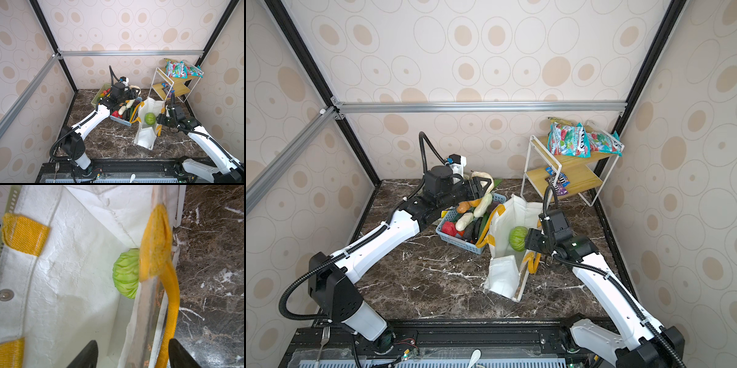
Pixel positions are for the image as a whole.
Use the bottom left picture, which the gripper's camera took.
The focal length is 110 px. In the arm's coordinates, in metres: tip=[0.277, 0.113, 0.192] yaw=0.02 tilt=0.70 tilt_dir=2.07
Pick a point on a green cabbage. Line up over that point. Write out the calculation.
Green cabbage: pixel (125, 273)
Where the gripper would land: (159, 314)
Gap right in the picture ≈ -0.044 m
Gap up in the picture ≈ 0.079 m
Picture right, in the arm's axes = (cos(yaw), sin(yaw)) = (cos(0.02), sin(0.02)) = (1.000, 0.020)
Picture up, in the arm's axes = (-sin(yaw), cos(yaw)) = (-0.020, 1.000)
Move = gap right × picture right + gap up × picture up = -0.044 × (1.000, 0.020) + 0.079 × (-0.020, 1.000) = (-0.046, 0.078) m
Goal = tip + move = (0.277, 0.113) + (-0.046, 0.078) = (0.231, 0.191) m
Length of the move = √((-0.046)² + 0.078²) = 0.091 m
Lined up to begin with (within 0.02 m)? 0.091 ≥ 0.02, so no
